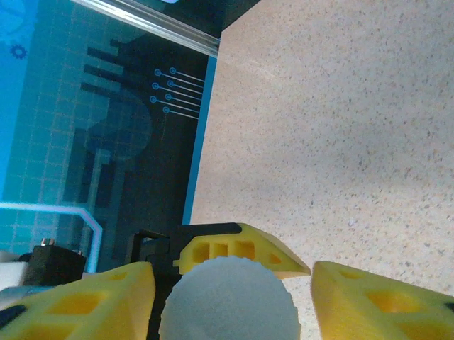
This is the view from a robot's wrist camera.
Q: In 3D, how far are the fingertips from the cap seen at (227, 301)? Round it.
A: about 1 cm
